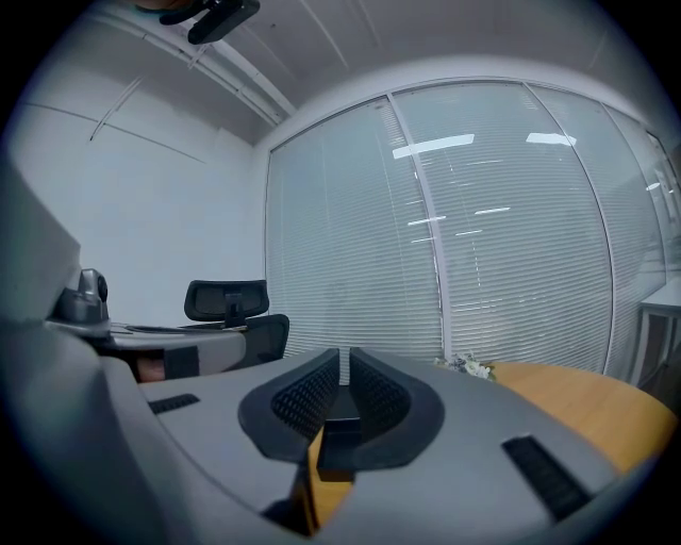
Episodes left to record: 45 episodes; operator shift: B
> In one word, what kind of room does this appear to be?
Office
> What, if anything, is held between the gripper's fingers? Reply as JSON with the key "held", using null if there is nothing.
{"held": null}
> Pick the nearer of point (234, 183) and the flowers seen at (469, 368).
The nearer one is the flowers seen at (469, 368).
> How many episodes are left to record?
45 episodes
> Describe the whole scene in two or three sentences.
A wide fisheye view shows a grey gripper with black textured fingers above a wooden table in a white-walled room. Behind it are tall glass panels with closed horizontal blinds, reflecting the ceiling lights. A black mesh chair with a headrest stands to the left, and a small bunch of flowers sits near the table's edge.
